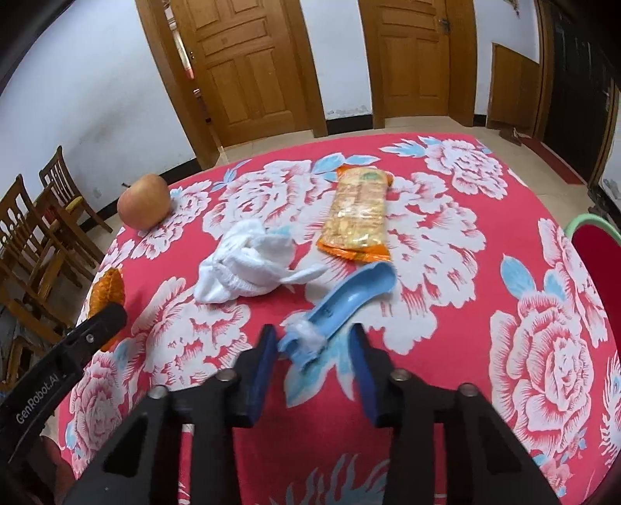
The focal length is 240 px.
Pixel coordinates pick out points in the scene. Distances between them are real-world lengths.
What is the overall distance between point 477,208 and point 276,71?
5.910 feet

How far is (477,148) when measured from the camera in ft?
0.767

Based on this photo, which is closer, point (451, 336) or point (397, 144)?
point (451, 336)

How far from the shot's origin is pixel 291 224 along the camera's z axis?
0.193 meters

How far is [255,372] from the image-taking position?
84 mm

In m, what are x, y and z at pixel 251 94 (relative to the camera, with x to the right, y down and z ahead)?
(-0.458, -1.339, 1.418)

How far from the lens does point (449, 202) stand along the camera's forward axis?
17.8cm

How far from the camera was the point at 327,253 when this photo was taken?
0.168 meters

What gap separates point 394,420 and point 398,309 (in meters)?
0.077

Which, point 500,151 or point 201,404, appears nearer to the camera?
point 201,404

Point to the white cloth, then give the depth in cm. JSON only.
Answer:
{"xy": [248, 268], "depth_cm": 12.1}

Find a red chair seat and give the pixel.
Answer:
(600, 255)

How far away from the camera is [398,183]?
0.204 meters

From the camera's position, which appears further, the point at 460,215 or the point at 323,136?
the point at 323,136

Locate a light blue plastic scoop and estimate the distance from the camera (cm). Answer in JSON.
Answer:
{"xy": [345, 298], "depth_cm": 13.7}

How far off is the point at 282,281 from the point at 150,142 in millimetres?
1925

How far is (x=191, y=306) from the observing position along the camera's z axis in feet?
0.532

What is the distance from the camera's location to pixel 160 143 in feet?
4.366

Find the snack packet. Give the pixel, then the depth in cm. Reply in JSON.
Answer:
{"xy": [359, 214], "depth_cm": 15.8}

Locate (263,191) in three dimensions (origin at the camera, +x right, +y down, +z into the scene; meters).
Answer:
(-0.049, -0.081, 0.234)

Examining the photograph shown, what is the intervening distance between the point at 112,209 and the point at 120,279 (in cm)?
238.5
